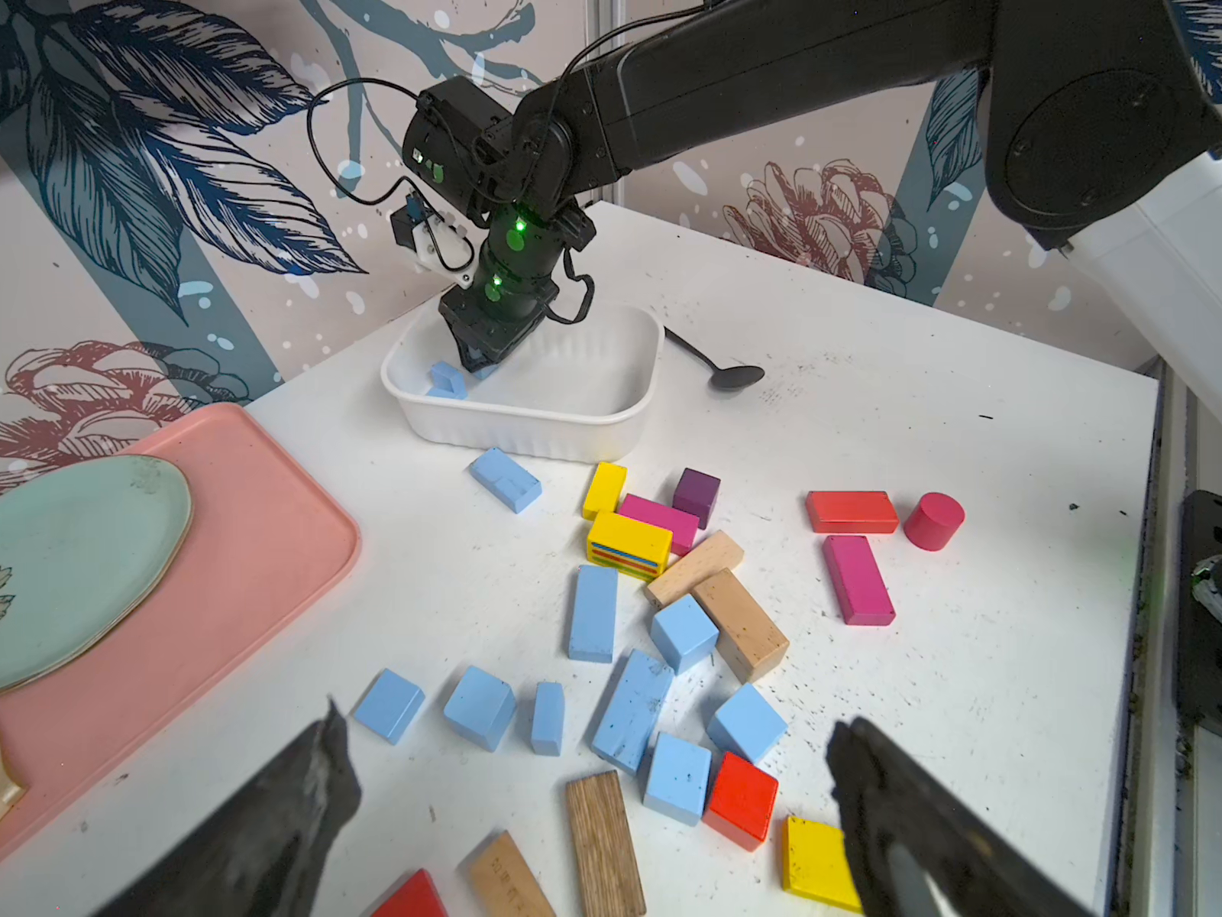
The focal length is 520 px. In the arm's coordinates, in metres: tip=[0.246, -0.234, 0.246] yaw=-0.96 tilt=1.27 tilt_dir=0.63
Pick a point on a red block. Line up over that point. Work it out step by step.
Red block: at (743, 797)
Spot straight below the gripper: (606, 914)
Gap right in the image ≈ 0.073 m
Gap up in the image ≈ 0.041 m
Image right, in the arm's axes = (cos(yaw), sin(yaw)) = (cos(-0.96), sin(-0.96)) = (0.574, -0.819)
Image up, in the arm's axes = (-sin(yaw), cos(yaw)) = (0.819, 0.574)
Move = gap right · image right + gap up · image up = 0.073 · (0.574, -0.819) + 0.041 · (0.819, 0.574) = (0.075, -0.036) m
New position = tip + move = (0.246, -0.234) + (0.075, -0.036) = (0.321, -0.270) m
Distance to move = √(0.075² + (-0.036)²) = 0.083 m
Already lined up (within 0.02 m)? 0.083 ≥ 0.02, so no
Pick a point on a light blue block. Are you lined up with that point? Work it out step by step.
Light blue block: at (625, 727)
Spot straight below the gripper: (606, 914)
Gap right in the image ≈ 0.014 m
Gap up in the image ≈ 0.077 m
Image right, in the arm's axes = (cos(yaw), sin(yaw)) = (cos(-0.96), sin(-0.96)) = (0.574, -0.819)
Image up, in the arm's axes = (-sin(yaw), cos(yaw)) = (0.819, 0.574)
Move = gap right · image right + gap up · image up = 0.014 · (0.574, -0.819) + 0.077 · (0.819, 0.574) = (0.071, 0.033) m
New position = tip + move = (0.246, -0.234) + (0.071, 0.033) = (0.317, -0.201) m
Distance to move = √(0.071² + 0.033²) = 0.078 m
Lined up (within 0.02 m)? 0.078 ≥ 0.02, so no
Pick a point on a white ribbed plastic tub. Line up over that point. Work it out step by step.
White ribbed plastic tub: at (560, 393)
Spot straight below the gripper: (606, 914)
Gap right in the image ≈ -0.036 m
Gap up in the image ≈ 0.378 m
Image right, in the arm's axes = (cos(yaw), sin(yaw)) = (cos(-0.96), sin(-0.96)) = (0.574, -0.819)
Image up, in the arm's axes = (-sin(yaw), cos(yaw)) = (0.819, 0.574)
Move = gap right · image right + gap up · image up = -0.036 · (0.574, -0.819) + 0.378 · (0.819, 0.574) = (0.289, 0.246) m
New position = tip + move = (0.246, -0.234) + (0.289, 0.246) = (0.535, 0.012) m
Distance to move = √(0.289² + 0.246²) = 0.380 m
Already lined up (within 0.02 m)? 0.380 ≥ 0.02, so no
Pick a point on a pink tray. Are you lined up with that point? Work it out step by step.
Pink tray: at (269, 545)
Spot straight below the gripper: (606, 914)
Gap right in the image ≈ -0.262 m
Gap up in the image ≈ 0.212 m
Image right, in the arm's axes = (cos(yaw), sin(yaw)) = (cos(-0.96), sin(-0.96)) = (0.574, -0.819)
Image up, in the arm's axes = (-sin(yaw), cos(yaw)) = (0.819, 0.574)
Move = gap right · image right + gap up · image up = -0.262 · (0.574, -0.819) + 0.212 · (0.819, 0.574) = (0.023, 0.336) m
New position = tip + move = (0.246, -0.234) + (0.023, 0.336) = (0.269, 0.102) m
Distance to move = √(0.023² + 0.336²) = 0.337 m
Lined up (within 0.02 m)? 0.337 ≥ 0.02, so no
